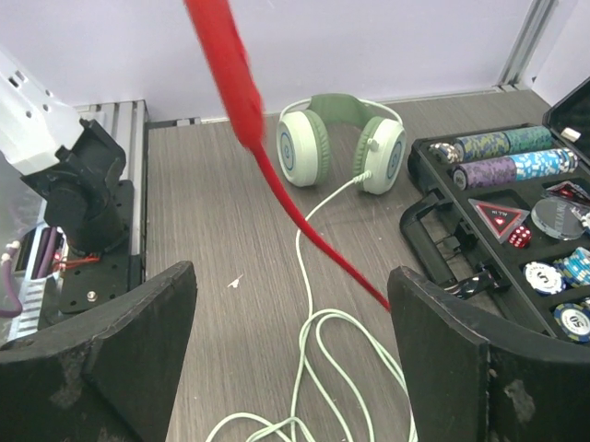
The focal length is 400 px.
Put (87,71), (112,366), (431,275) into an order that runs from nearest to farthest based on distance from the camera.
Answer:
(112,366), (431,275), (87,71)

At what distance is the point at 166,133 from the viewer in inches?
25.37

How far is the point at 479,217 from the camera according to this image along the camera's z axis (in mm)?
462

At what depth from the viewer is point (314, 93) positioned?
76.6cm

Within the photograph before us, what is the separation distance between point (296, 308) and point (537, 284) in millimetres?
252

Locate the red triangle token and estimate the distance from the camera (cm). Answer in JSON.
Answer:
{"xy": [500, 217], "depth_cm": 46.5}

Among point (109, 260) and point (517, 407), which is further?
point (109, 260)

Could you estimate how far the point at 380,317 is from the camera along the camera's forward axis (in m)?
0.431

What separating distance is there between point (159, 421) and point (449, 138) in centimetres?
54.5

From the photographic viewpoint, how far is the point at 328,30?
0.681 m

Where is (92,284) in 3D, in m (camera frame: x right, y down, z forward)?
(-0.223, 0.070, 0.438)

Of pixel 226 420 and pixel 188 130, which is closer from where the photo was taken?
pixel 226 420

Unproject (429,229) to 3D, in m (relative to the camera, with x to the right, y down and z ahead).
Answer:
(0.173, 0.011, 0.512)

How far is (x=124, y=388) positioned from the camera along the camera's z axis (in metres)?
0.089

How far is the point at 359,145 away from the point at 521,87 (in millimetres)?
517

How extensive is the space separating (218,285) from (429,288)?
0.367 metres

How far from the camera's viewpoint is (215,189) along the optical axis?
55.9 centimetres

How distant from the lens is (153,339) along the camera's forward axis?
0.106m
